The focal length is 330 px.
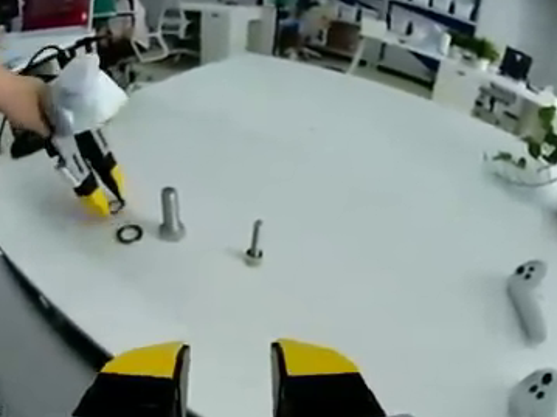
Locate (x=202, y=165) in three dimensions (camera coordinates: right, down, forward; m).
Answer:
(-0.124, -0.072, 0.527)

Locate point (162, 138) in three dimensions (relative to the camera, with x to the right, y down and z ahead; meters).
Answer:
(-0.218, -0.134, 0.586)

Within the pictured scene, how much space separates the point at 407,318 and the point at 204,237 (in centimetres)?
26.3

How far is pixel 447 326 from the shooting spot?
0.337 m

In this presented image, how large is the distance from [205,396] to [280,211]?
10.73 inches

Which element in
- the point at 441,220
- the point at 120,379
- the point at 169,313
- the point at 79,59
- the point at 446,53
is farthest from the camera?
the point at 446,53

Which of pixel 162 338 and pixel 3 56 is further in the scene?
pixel 3 56

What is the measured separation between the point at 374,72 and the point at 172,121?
5075 mm

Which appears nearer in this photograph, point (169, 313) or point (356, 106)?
point (169, 313)

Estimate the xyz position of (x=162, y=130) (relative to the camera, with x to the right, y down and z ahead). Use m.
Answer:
(-0.228, -0.156, 0.613)

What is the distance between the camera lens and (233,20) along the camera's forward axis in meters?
3.283

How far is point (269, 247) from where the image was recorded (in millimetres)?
402

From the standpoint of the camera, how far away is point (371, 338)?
31.7 centimetres

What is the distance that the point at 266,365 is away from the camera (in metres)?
0.280

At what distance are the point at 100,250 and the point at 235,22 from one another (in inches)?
145.51

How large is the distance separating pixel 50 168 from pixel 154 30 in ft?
9.748

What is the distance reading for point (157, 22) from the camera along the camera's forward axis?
2.757m

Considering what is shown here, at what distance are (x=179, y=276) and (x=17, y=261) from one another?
21.3 centimetres

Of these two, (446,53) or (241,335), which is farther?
(446,53)

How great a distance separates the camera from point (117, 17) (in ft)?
6.512

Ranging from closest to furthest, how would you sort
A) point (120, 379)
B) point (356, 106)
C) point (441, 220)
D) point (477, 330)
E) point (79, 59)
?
1. point (120, 379)
2. point (79, 59)
3. point (477, 330)
4. point (441, 220)
5. point (356, 106)

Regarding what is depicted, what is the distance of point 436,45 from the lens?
2759mm

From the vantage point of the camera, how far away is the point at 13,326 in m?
0.245
